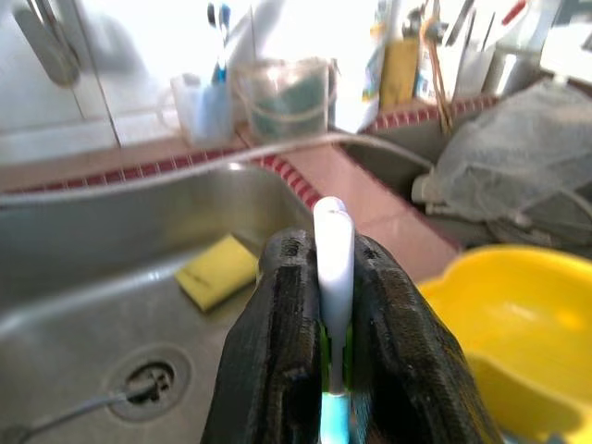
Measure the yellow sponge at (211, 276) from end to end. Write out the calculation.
Real span: about 9.2 cm
Opposite edges: (188, 294), (248, 251)
Apparent span = sqrt((248 - 188)^2 + (294 - 251)^2) = 74 px
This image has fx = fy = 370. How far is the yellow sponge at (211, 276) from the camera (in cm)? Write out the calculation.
Depth = focal length * real span / apparent span = 370 * 9.2 / 74 = 46.0 cm
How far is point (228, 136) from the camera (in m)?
0.468
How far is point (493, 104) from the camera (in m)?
0.621
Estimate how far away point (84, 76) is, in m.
0.417
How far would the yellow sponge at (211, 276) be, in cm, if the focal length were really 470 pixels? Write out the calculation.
Depth = focal length * real span / apparent span = 470 * 9.2 / 74 = 58.4 cm
